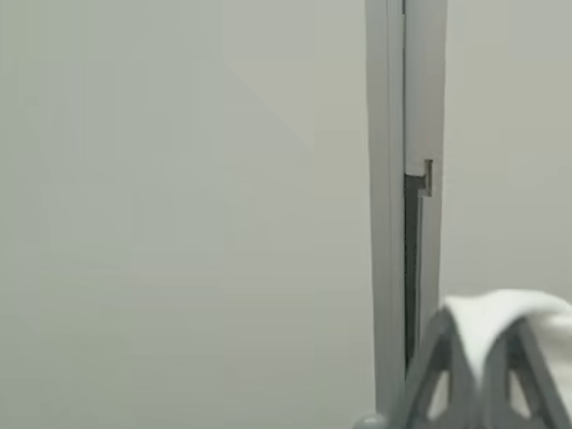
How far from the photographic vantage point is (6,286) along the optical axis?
66.7 centimetres

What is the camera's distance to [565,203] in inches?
25.97

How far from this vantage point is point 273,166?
0.643m

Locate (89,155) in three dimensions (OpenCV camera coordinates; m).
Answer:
(-0.152, -0.046, 0.636)

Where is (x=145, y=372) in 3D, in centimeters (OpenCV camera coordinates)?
(-12.6, 14.8, 69.6)

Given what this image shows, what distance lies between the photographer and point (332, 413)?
71.9 centimetres

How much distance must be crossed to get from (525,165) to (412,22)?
0.169m

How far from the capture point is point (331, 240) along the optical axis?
0.664 metres

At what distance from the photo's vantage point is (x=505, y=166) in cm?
64.9

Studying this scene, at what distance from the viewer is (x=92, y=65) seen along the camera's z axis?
0.616m

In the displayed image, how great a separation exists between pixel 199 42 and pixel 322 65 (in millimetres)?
97

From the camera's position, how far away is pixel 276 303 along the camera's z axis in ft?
2.235

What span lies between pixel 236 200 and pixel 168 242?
0.069 m

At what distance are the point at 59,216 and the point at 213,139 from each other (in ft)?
0.461

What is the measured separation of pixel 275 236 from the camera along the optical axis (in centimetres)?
66.1

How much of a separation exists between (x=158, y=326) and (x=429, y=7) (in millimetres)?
373

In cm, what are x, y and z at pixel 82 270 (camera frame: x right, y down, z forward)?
(-16.8, 5.1, 66.5)

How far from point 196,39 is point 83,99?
100mm
